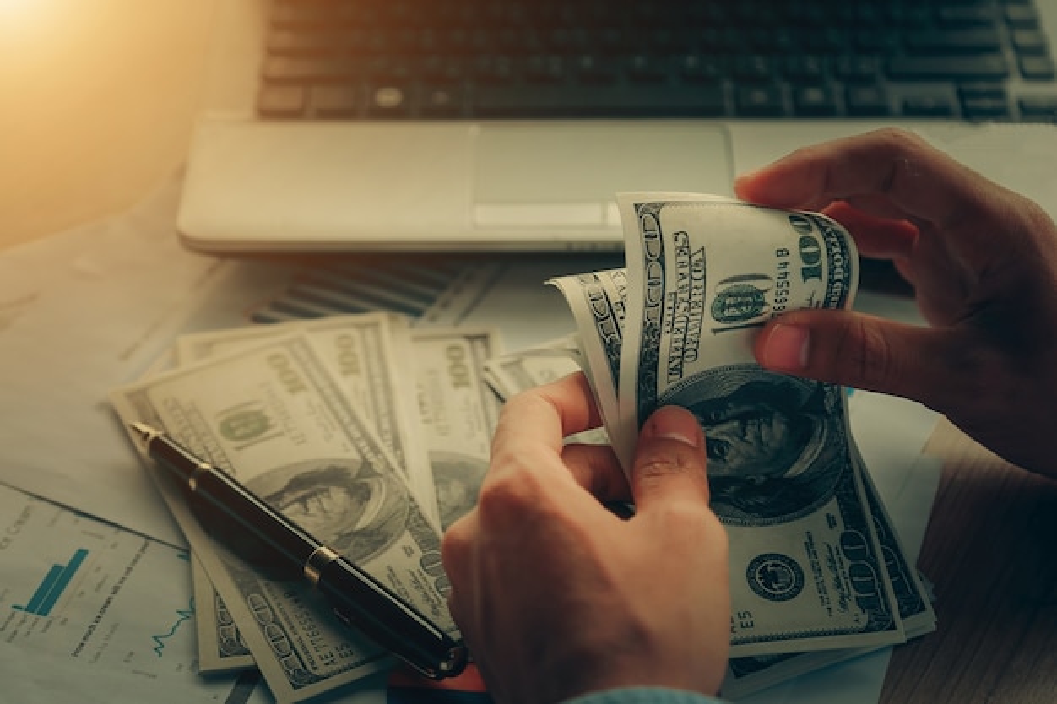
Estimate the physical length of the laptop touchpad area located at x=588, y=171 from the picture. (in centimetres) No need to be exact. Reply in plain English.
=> Measured end to end, the laptop touchpad area located at x=588, y=171 is approximately 9 centimeters.
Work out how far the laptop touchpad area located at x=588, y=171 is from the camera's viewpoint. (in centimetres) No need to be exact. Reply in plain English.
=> The depth of the laptop touchpad area located at x=588, y=171 is 54 centimeters.
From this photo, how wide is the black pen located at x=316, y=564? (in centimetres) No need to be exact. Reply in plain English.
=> A grasp on the black pen located at x=316, y=564 requires a jaw opening of about 1 centimeter.
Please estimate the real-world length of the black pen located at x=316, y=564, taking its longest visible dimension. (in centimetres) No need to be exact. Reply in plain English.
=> The physical length of the black pen located at x=316, y=564 comes to roughly 12 centimeters.
